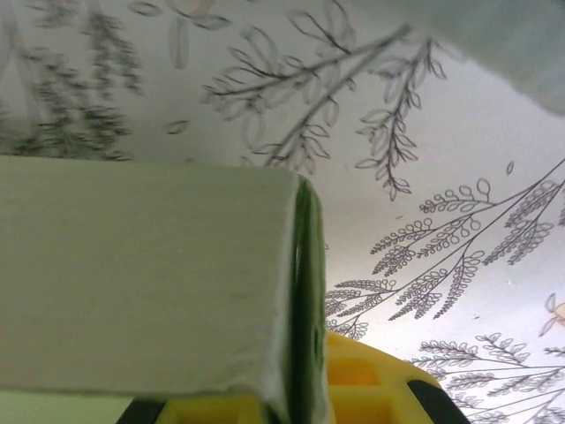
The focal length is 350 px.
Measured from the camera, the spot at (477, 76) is 6.9 centimetres away.
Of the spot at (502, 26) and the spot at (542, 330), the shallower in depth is the spot at (502, 26).
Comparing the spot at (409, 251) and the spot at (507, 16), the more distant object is the spot at (409, 251).
